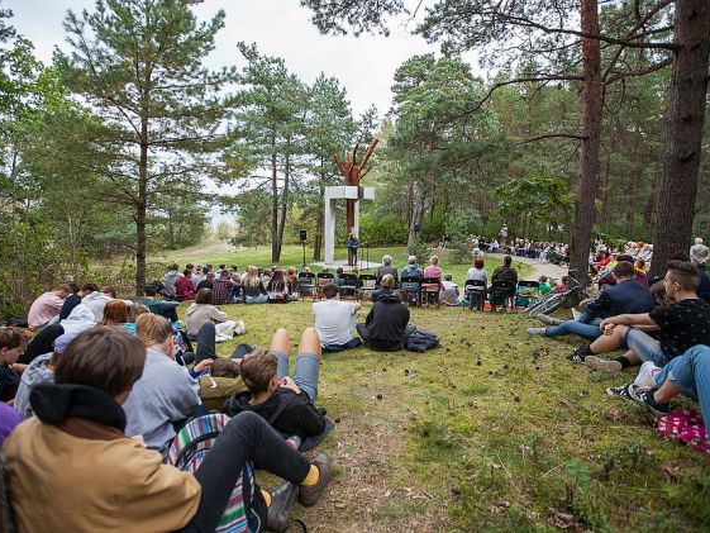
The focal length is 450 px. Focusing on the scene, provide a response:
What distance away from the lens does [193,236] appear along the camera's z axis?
15236 millimetres

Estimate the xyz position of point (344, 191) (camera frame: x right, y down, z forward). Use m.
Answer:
(-0.45, -3.36, 20.14)

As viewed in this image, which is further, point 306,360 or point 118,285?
point 118,285

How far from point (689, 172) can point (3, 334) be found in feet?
23.9

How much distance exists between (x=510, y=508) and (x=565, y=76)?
24.4 feet

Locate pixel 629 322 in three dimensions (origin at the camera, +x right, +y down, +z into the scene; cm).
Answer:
(268, 54, 434)

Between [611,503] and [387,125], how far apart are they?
5709 centimetres

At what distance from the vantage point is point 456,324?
7727 millimetres

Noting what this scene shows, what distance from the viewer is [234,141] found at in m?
12.8

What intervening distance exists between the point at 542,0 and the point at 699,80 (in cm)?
357

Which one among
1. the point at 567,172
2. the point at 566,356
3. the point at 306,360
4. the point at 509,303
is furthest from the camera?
the point at 567,172

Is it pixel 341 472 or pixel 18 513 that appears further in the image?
pixel 341 472

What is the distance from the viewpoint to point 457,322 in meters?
8.01

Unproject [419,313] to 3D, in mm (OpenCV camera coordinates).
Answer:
(1343, 972, 9293)

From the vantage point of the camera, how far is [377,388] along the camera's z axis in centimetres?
435

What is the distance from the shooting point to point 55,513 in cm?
138

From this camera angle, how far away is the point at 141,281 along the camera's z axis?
42.0 feet

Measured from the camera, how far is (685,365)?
2.72 m

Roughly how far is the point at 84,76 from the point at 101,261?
20.0ft

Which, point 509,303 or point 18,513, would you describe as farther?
point 509,303

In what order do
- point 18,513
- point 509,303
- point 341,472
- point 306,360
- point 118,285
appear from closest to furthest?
point 18,513
point 341,472
point 306,360
point 509,303
point 118,285

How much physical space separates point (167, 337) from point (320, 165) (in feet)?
76.0

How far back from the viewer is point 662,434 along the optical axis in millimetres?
2936
